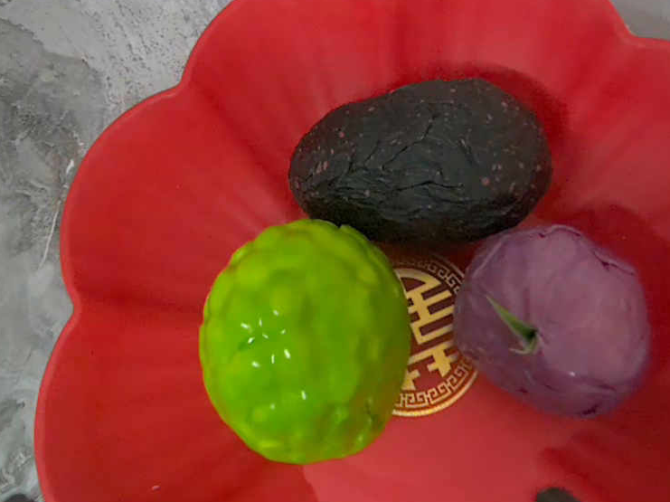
If the avocado at pixel [419, 165] were in the middle of the frame, which direction, left or right, would the camera turn to put the small purple fruit at pixel [552, 300] there instead?

right

After swapping the positions of the small purple fruit at pixel [552, 300] and the gold emblem at pixel [438, 373] in an editor, which side of the gold emblem at pixel [438, 373] is the small purple fruit at pixel [552, 300] on, left or right?

left

For the bumpy lime-green fruit at pixel [305, 335] to have a larger x coordinate than the gold emblem at pixel [438, 373], which way must the x-axis increase across the image: right or left?

left

